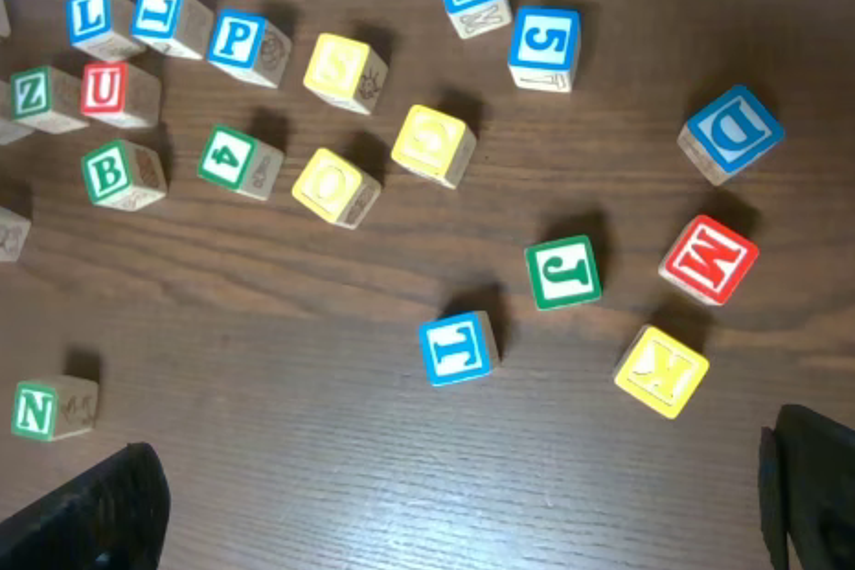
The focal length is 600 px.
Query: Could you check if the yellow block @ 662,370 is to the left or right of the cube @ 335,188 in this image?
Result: Right
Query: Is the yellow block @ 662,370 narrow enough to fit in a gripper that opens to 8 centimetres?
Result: Yes
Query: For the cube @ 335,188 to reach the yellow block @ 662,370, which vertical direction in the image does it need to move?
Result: Down
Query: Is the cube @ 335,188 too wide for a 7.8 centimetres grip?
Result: No
